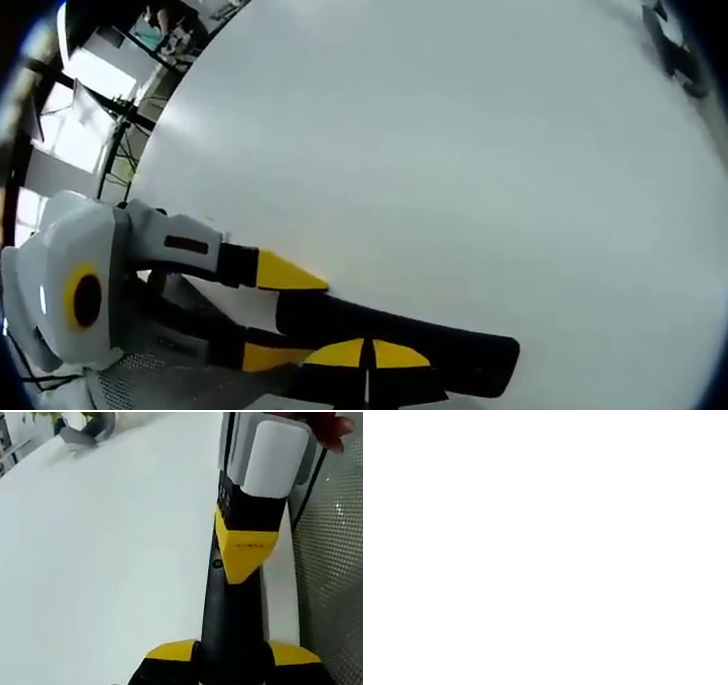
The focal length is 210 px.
Given the remote at (229, 614) and the table at (83, 568), the farther one from the lens is the table.
In this image, the depth of the spot at (217, 437) is roughly 37.6 cm.
Seen from the camera, the spot at (284, 457) lies at a depth of 6.6 cm.
From the lens, the spot at (262, 556) is about 10.8 cm away.
The spot at (349, 527) is at a depth of 13.0 cm.
Going straight from the remote at (229, 614) to the spot at (240, 487) covers 6.9 cm.
The picture puts the spot at (240, 487) at a depth of 8.6 cm.
